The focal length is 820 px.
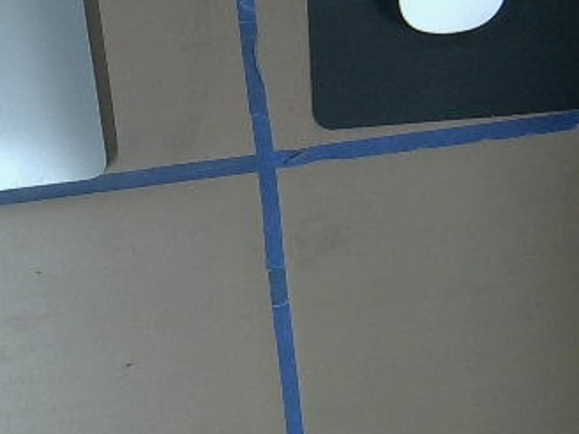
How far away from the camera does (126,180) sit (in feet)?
1.500

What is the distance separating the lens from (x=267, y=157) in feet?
1.522

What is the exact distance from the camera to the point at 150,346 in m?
0.477

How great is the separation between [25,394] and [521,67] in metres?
0.342

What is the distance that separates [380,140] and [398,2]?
0.075 metres

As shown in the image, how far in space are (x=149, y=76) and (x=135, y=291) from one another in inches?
4.90

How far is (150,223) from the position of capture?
0.464 meters

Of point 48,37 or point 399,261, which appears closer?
point 48,37

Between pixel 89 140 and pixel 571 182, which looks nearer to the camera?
pixel 89 140

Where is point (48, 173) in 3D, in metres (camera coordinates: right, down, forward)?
(-0.135, -0.024, 0.446)

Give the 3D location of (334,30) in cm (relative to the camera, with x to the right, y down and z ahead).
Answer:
(2.4, -10.2, 45.6)

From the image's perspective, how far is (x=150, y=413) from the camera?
48.4 cm

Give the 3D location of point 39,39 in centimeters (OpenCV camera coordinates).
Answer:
(-13.5, -9.7, 43.3)

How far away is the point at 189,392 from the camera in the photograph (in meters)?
0.485

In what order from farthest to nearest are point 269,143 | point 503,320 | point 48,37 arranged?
1. point 503,320
2. point 269,143
3. point 48,37

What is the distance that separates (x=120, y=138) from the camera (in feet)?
1.486

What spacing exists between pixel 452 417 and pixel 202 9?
282 mm

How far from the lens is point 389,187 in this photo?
475 mm

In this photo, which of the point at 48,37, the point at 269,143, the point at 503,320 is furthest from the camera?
the point at 503,320

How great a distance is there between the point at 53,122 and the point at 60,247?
0.073 meters

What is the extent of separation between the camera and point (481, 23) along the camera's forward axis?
0.450 metres

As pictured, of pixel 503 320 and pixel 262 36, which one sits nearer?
pixel 262 36

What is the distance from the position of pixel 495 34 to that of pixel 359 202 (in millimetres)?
117
